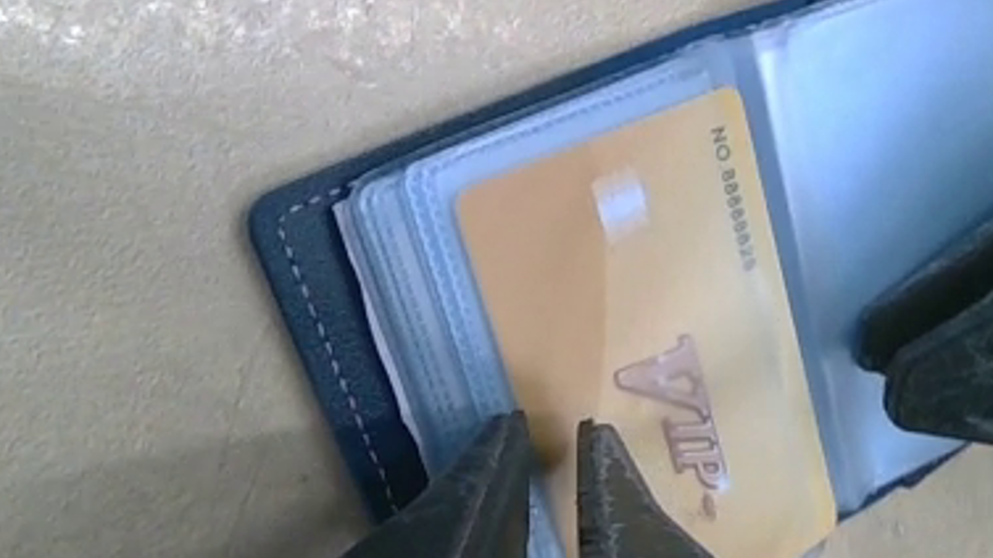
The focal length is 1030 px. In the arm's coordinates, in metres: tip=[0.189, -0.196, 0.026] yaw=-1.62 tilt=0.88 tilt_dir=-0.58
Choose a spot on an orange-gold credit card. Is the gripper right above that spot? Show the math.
Orange-gold credit card: pixel (641, 290)
Where the gripper would land: (544, 439)
Gap right in the picture ~ 0.022 m
Gap up in the picture ~ 0.019 m
Picture right, in the arm's axes = (cos(yaw), sin(yaw)) = (cos(-1.62), sin(-1.62)) = (-0.049, -0.999)
Picture up, in the arm's axes = (-sin(yaw), cos(yaw)) = (0.999, -0.049)
Move = gap right * picture right + gap up * picture up = 0.022 * (-0.049, -0.999) + 0.019 * (0.999, -0.049) = (0.018, -0.023) m
New position = tip + move = (0.189, -0.196) + (0.018, -0.023) = (0.207, -0.219) m
Length of the move = sqrt(0.018**2 + (-0.023)**2) = 0.029 m
Lined up (within 0.02 m)? 0.029 >= 0.02, so no
